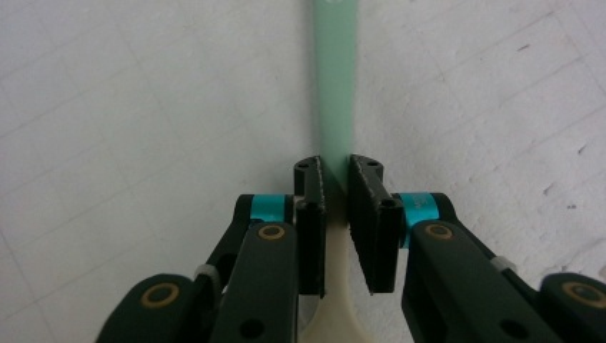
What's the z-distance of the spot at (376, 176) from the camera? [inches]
3.2 in
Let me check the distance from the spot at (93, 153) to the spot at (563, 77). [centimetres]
17.2 cm
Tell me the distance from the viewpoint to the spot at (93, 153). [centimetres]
11.1 cm
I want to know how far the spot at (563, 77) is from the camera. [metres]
0.111 m
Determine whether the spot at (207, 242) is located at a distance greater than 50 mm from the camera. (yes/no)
Yes
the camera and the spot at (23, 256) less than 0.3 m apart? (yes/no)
Yes
